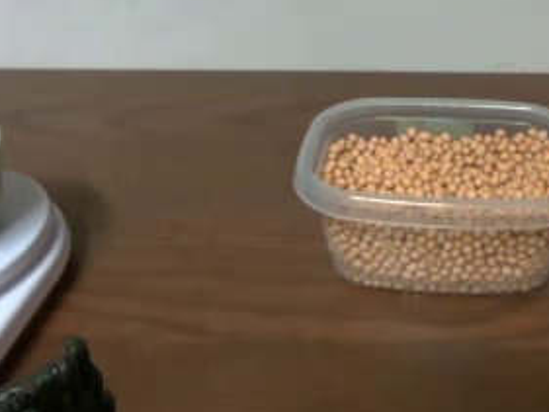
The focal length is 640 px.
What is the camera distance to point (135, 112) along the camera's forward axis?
22.77 inches

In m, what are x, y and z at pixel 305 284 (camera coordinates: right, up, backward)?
(0.019, -0.044, -0.371)

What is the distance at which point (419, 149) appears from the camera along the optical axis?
0.371 m

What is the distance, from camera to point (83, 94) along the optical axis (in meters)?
0.619

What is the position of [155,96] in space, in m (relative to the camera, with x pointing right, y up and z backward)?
(-0.105, 0.100, -0.603)

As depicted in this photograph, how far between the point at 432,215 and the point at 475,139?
101mm

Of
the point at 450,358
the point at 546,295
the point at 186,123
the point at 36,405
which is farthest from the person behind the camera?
the point at 186,123

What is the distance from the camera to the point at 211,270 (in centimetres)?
39.1

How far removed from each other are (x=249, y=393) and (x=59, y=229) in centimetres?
16.0

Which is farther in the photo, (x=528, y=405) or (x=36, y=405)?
(x=528, y=405)

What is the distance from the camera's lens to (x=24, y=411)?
9.2 cm

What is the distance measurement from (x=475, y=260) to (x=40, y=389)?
0.261 metres

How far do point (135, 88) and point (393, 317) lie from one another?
14.87 inches

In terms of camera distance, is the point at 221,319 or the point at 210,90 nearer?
the point at 221,319

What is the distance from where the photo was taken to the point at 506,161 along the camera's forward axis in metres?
0.354

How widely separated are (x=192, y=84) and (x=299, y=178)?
31.5cm

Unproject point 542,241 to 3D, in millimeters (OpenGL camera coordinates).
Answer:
(134, -18, -302)

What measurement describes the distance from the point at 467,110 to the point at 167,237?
20.6 cm

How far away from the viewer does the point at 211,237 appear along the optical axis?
41.8 centimetres

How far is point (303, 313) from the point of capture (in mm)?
352

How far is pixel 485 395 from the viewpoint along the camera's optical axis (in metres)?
0.292

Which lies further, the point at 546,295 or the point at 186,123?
the point at 186,123

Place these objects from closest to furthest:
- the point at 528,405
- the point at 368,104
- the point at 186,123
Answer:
the point at 528,405, the point at 368,104, the point at 186,123
